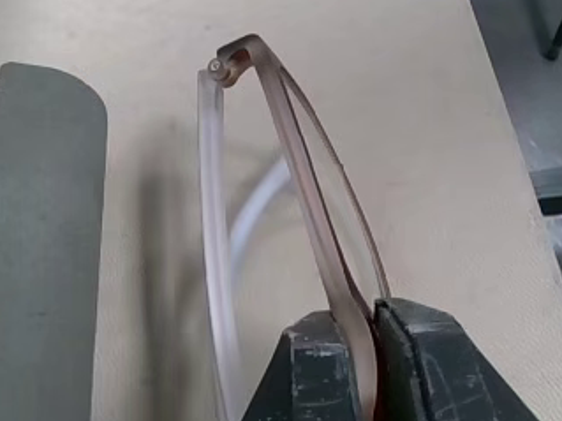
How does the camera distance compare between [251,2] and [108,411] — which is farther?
[251,2]

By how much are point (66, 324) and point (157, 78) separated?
6.8cm

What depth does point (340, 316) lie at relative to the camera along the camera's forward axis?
96 millimetres

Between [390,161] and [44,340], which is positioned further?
[390,161]

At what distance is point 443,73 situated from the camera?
0.157m

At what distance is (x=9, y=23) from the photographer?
168mm

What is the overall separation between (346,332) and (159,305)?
51 mm

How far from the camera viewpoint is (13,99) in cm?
13.0

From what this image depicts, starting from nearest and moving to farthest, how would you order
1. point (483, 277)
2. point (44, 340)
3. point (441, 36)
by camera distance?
point (44, 340) < point (483, 277) < point (441, 36)

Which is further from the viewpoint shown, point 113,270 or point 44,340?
point 113,270

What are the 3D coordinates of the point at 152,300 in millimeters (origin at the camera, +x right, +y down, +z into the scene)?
(-24, 17, 131)

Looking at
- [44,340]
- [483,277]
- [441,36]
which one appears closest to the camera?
[44,340]

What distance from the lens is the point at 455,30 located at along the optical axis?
163 mm

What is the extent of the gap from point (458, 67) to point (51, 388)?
0.109 metres

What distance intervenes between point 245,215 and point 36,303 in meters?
0.047

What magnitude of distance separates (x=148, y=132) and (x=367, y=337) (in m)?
0.078

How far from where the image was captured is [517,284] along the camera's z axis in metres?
0.130

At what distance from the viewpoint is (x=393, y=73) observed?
157mm

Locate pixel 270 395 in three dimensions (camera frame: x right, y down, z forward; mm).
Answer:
(-1, 20, 75)

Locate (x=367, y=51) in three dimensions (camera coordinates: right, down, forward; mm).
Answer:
(20, -36, 161)

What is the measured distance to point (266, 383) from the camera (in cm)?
7.7

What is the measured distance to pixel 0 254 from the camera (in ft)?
0.372
